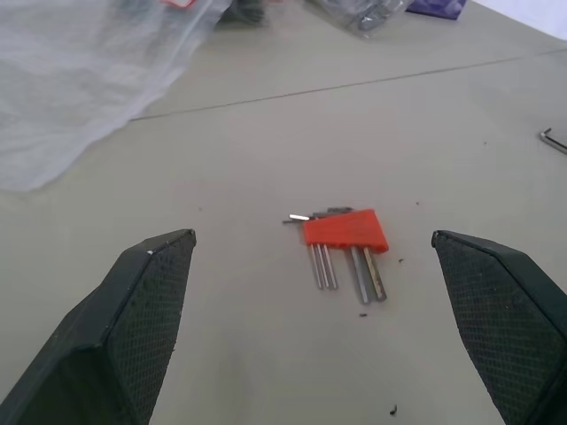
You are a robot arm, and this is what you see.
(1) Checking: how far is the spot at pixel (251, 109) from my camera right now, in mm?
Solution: 284 mm
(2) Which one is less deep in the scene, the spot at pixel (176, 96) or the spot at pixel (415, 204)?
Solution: the spot at pixel (415, 204)
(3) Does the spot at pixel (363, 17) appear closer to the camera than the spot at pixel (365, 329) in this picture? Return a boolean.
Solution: false
